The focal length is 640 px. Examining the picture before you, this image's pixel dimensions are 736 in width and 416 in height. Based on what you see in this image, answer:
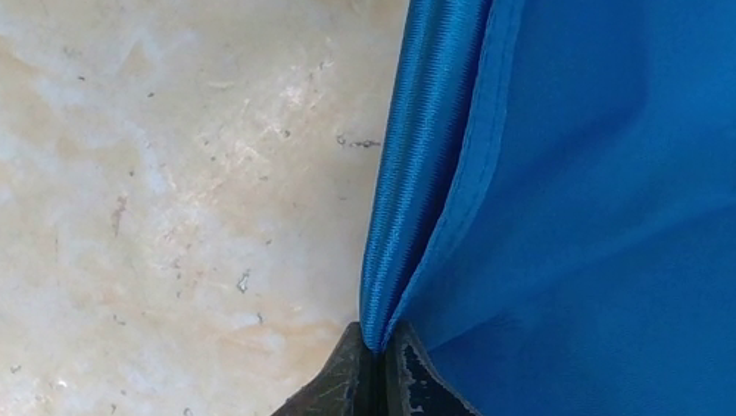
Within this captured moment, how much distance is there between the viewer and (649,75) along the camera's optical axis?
16.1 centimetres

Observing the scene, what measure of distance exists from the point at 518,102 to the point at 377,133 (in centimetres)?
3.8

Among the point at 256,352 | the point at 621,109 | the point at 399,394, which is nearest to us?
the point at 399,394

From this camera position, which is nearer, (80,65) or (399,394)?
(399,394)

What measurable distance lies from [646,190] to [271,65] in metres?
0.104

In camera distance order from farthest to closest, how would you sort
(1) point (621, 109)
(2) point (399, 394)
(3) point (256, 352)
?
(3) point (256, 352) > (1) point (621, 109) > (2) point (399, 394)

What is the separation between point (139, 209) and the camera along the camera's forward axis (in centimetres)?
18.0

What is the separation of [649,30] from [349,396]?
12.1 cm

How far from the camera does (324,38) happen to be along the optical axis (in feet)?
0.551

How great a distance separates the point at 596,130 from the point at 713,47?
3.5cm

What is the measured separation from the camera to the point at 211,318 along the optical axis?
0.186 metres

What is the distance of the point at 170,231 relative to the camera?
18.1 centimetres

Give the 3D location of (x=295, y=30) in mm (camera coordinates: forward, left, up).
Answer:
(168, 19, 46)

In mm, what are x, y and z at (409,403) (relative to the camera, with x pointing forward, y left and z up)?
(93, -6, -29)

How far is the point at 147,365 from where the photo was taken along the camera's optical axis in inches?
7.48

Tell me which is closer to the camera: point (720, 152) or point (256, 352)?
point (720, 152)

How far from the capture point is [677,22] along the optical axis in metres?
0.158

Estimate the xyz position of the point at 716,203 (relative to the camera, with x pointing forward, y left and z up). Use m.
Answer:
(0.167, -0.094, 0.001)

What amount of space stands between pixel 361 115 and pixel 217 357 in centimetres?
8.3

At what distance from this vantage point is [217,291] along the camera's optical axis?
184mm

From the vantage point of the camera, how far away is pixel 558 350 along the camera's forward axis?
180 millimetres
